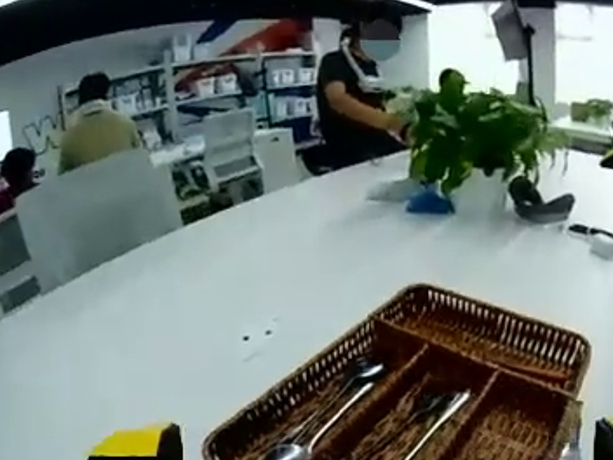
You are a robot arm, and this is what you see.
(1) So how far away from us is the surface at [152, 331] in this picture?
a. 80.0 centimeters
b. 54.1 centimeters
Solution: b. 54.1 centimeters
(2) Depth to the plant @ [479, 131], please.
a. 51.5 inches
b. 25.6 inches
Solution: b. 25.6 inches
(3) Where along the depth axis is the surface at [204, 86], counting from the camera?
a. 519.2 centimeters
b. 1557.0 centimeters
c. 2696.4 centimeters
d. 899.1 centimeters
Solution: a. 519.2 centimeters
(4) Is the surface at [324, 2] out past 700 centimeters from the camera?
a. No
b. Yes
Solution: a. No
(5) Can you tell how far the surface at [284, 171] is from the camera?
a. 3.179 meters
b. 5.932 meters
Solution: a. 3.179 meters
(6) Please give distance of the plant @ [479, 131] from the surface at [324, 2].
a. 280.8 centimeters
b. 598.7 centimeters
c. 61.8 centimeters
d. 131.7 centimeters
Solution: b. 598.7 centimeters
